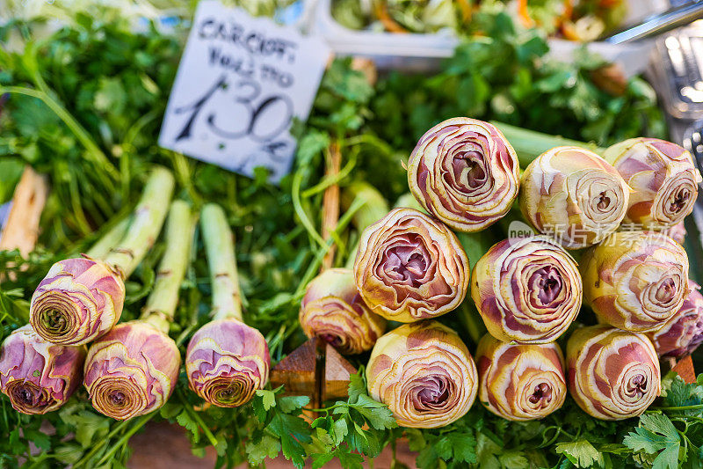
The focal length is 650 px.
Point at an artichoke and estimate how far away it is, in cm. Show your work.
Location: (226, 335)
Edges: (215, 205), (231, 406)
Span in pixels = √((231 − 215)² + (406 − 205)²) = 202 px
True span ≈ 17.2 cm
Distance = focal length × true span / span in pixels = 650 × 17.2 / 202 = 55.3 cm
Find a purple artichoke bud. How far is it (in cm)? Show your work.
Location: (410, 267)
Edges: (361, 238), (463, 297)
Span in pixels = √((463 − 361)² + (297 − 238)²) = 118 px
True span ≈ 9.1 cm
Distance = focal length × true span / span in pixels = 650 × 9.1 / 118 = 50.1 cm
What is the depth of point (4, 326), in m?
0.576
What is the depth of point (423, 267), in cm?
49.8
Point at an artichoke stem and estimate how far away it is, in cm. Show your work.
Location: (171, 267)
Edges: (157, 327), (185, 202)
Span in pixels = √((185 − 157)² + (327 − 202)²) = 128 px
True span ≈ 13.6 cm
Distance = focal length × true span / span in pixels = 650 × 13.6 / 128 = 69.1 cm
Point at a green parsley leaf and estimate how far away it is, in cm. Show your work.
Location: (655, 440)
Edges: (640, 417), (677, 466)
Span in pixels = √((677 − 640)² + (466 − 417)²) = 61 px
True span ≈ 4.9 cm
Distance = focal length × true span / span in pixels = 650 × 4.9 / 61 = 52.2 cm
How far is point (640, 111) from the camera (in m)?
0.846
